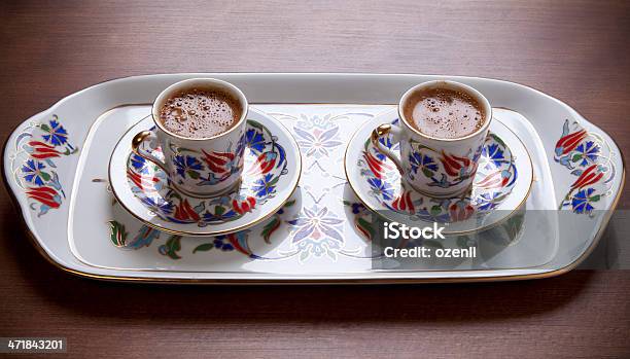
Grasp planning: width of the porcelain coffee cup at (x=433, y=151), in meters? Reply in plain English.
The estimated width of the porcelain coffee cup at (x=433, y=151) is 0.062 m.
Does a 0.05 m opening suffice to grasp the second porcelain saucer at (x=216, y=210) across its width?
No
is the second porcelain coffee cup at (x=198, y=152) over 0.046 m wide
Yes
